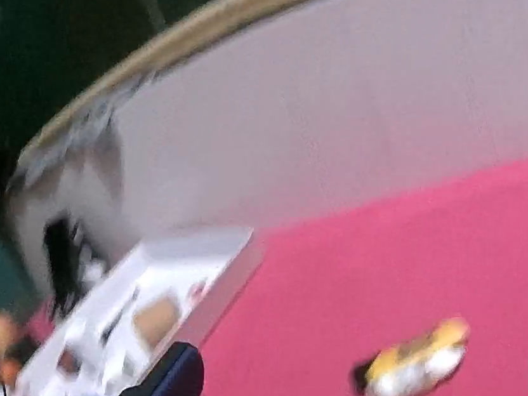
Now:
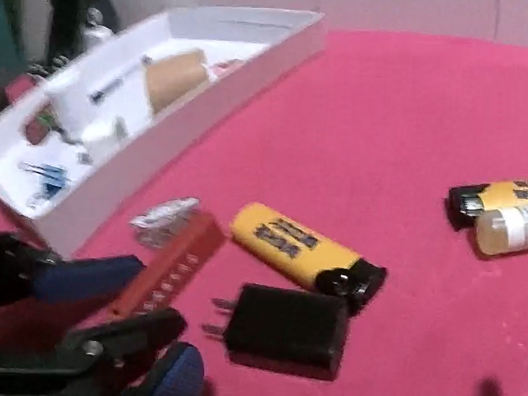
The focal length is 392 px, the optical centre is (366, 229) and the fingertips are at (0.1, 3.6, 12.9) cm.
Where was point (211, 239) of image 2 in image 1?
out of view
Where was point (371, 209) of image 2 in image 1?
[301, 392]
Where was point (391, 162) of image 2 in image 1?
[315, 350]
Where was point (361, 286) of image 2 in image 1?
out of view
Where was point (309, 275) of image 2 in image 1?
out of view
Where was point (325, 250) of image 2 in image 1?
out of view
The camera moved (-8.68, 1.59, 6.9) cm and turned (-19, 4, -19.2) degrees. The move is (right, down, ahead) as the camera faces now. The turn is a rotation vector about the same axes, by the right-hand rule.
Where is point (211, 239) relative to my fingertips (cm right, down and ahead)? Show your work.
In image 1: out of view, so can't triangulate
Depth by eye ≈ 18.2 cm
Right of the camera ≈ -7.6 cm
Down from the camera ≈ 0.5 cm
From the fingertips = (right, down, depth) − fingertips = (-7.6, 0.5, 18.2) − (0.1, 3.6, 12.9) = (-7.7, -3.1, 5.3) cm
Between the fingers? no
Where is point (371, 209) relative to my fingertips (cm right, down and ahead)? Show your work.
In image 1: (301, 392)
Lens distortion: too large to triangulate
Depth by eye ≈ 20.2 cm
Right of the camera = (x − centre x) × depth ÷ focal length = (371 − 366) × 20.2 ÷ 392 = 0.3 cm
Down from the camera = (y − centre y) × depth ÷ focal length = (209 − 229) × 20.2 ÷ 392 = -1.0 cm
From the fingertips = (right, down, depth) − fingertips = (0.3, -1.0, 20.2) − (0.1, 3.6, 12.9) = (0.2, -4.6, 7.3) cm
Between the fingers? no
